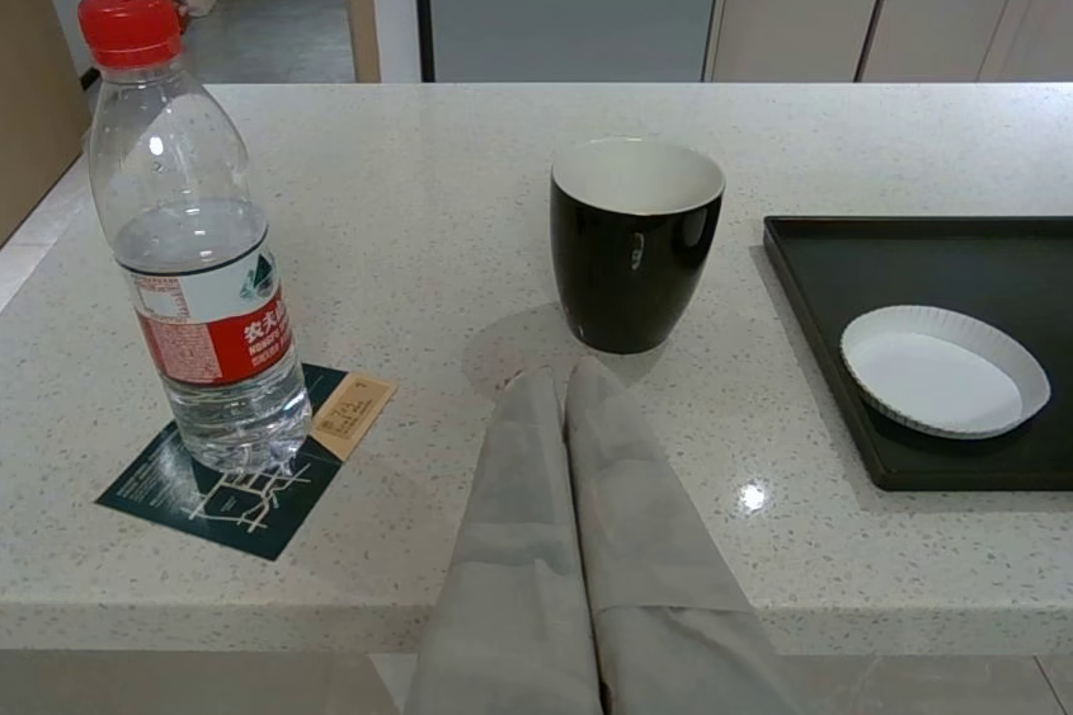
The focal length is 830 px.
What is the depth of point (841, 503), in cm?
39.8
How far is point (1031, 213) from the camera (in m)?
0.60
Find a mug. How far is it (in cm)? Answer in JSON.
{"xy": [639, 188], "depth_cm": 48.2}
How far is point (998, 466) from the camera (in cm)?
40.9
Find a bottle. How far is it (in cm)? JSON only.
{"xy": [182, 220], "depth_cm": 31.6}
